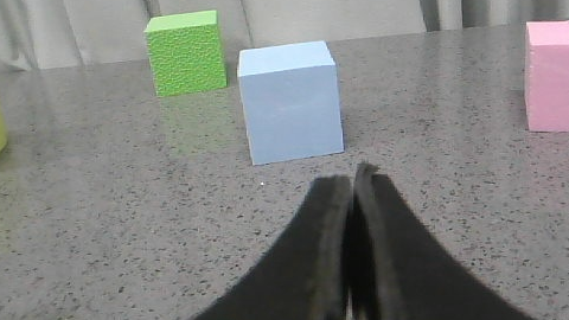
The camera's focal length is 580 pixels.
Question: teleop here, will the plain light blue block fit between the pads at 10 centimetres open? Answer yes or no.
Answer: yes

